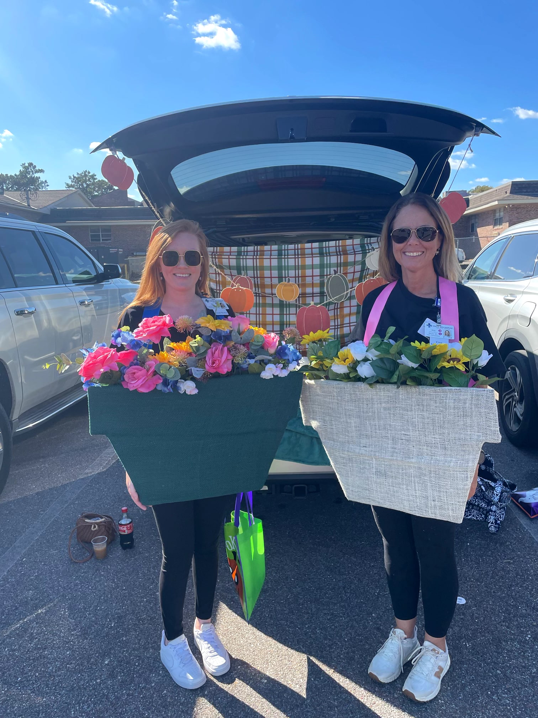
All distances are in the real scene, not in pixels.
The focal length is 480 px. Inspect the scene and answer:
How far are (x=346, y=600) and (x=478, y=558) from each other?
852 mm

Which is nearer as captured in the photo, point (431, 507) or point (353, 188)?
point (431, 507)

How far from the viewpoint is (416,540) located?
1.75 m

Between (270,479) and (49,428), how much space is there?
11.8ft

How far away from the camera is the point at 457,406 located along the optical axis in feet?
4.57

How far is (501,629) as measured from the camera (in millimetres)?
2145

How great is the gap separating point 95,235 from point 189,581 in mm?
34275

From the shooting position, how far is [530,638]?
2088 millimetres

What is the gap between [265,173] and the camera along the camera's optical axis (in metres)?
2.69

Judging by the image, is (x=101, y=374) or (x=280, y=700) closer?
(x=101, y=374)

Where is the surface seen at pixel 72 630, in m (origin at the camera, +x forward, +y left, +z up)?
(2.22, 0.90, -1.24)

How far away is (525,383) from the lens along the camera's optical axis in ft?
12.6

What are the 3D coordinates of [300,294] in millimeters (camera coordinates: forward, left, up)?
(3771, -242, 499)

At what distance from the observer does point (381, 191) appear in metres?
2.97

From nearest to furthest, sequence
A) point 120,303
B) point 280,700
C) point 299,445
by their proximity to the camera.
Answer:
point 280,700
point 299,445
point 120,303

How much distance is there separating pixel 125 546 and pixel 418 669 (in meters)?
1.72

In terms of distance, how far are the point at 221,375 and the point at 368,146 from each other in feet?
5.11

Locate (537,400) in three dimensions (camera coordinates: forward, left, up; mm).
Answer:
(3734, -2067, -319)

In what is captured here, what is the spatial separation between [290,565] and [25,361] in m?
2.47

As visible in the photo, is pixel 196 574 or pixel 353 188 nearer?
pixel 196 574

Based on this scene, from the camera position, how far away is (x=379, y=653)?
1.91 meters

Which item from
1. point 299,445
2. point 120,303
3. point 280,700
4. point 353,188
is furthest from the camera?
point 120,303

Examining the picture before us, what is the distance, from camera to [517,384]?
402cm
